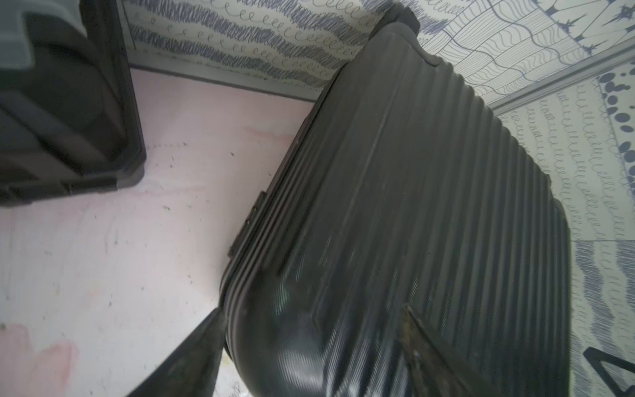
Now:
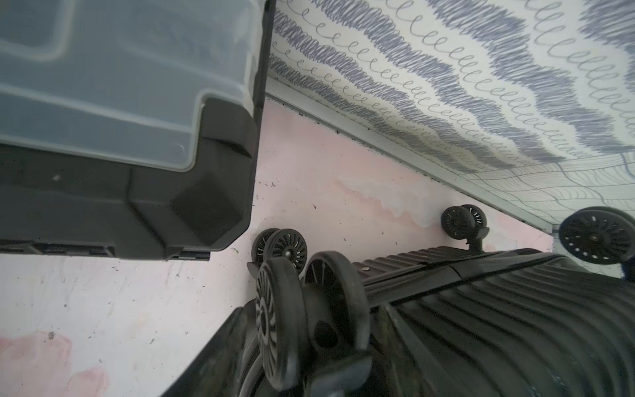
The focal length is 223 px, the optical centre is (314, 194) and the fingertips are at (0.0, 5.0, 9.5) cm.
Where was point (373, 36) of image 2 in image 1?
out of view
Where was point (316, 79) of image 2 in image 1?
[193, 42]
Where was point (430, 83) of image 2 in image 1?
[281, 13]
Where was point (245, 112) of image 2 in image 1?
[68, 25]
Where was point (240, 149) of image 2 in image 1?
[77, 55]
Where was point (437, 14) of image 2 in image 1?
out of view
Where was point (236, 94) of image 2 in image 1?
[53, 10]
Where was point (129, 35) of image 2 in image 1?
out of view
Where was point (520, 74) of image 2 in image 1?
out of view
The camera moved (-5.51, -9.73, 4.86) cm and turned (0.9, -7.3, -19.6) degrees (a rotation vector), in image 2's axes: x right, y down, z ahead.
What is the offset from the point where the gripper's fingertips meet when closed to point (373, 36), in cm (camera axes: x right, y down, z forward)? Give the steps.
Match in image 1: out of view, so can't triangulate
Estimated depth ≈ 20.4 cm
Right of the camera ≈ 5.4 cm
Down from the camera ≈ -13.5 cm
Offset = (right, down, depth) − fingertips = (5.4, -13.5, 20.4) − (0.0, 5.0, 9.5) = (5.4, -18.5, 10.9) cm
Is that point where the fingertips would close? no
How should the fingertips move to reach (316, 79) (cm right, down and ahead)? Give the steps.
Match in image 1: (193, 42)
Lens distortion: small
With the camera's turn undone = (193, 42) rotated by (-0.9, 7.3, 19.6) degrees = (281, 28)
Parallax in y = 28 − 79 = -51 px
Pixels from centre = 28 − 194 = -166 px
Depth = (focal length × move down − pixels from centre × move ahead) ÷ parallax = (223 × (-9.73) − (-166) × 4.86) ÷ (-51) = (-2169.79 − (-806.76)) ÷ (-51) = -1363.03 ÷ (-51) = 26.7 cm
Right of the camera ≈ 0.3 cm
Down from the camera ≈ -12.9 cm
Offset = (right, down, depth) − fingertips = (0.3, -12.9, 26.7) − (0.0, 5.0, 9.5) = (0.3, -17.9, 17.2) cm
Is that point where the fingertips would close? no
